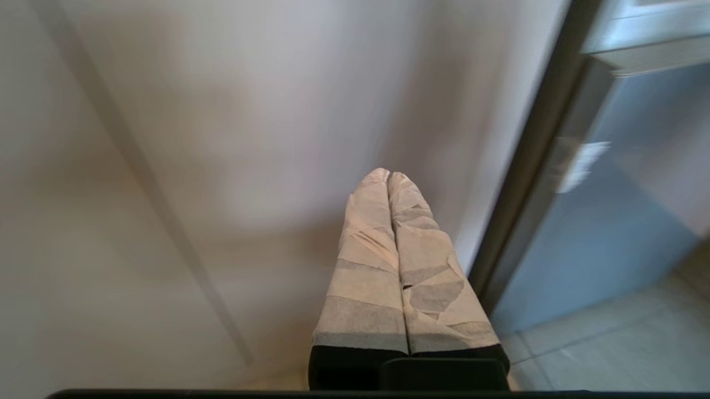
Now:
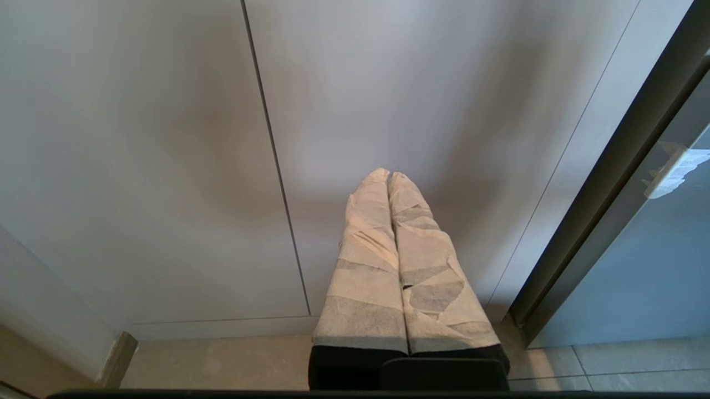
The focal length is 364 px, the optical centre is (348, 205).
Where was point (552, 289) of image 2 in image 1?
[489, 286]
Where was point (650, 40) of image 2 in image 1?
[532, 44]
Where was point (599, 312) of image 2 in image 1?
[534, 298]
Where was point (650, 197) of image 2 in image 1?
[559, 192]
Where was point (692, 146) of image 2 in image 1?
[584, 141]
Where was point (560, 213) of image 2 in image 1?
[482, 216]
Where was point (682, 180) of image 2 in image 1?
[587, 172]
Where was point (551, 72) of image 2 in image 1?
[445, 86]
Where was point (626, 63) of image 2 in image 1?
[515, 67]
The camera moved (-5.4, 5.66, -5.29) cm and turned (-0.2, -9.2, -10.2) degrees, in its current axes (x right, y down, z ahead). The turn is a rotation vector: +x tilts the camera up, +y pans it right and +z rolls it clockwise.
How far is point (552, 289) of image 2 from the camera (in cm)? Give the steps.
Match in image 1: (489, 286)
Lens distortion: small
Without the rotation = (489, 286) rotated by (0.2, 9.2, 10.2) degrees = (542, 322)
Shift in y = 322 - 289 = 33 px
Pixels from centre = 322 - 205 = 117 px
Depth = (focal length · move down - pixels from centre · move ahead) / shift = (364 · 5.66 - 117 · (-5.29)) / 33 = (2060.24 - (-618.93)) / 33 = 2679.17 / 33 = 81.2 cm
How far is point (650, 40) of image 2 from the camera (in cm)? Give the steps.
Match in image 1: (532, 44)
Lens distortion: small
Without the rotation = (532, 44) rotated by (0.2, 9.2, 10.2) degrees = (643, 69)
Shift in y = 69 - 40 = 29 px
Pixels from centre = 69 - 205 = -136 px
Depth = (focal length · move down - pixels from centre · move ahead) / shift = (364 · 5.66 - (-136) · (-5.29)) / 29 = (2060.24 - 719.44) / 29 = 1340.8 / 29 = 46.2 cm
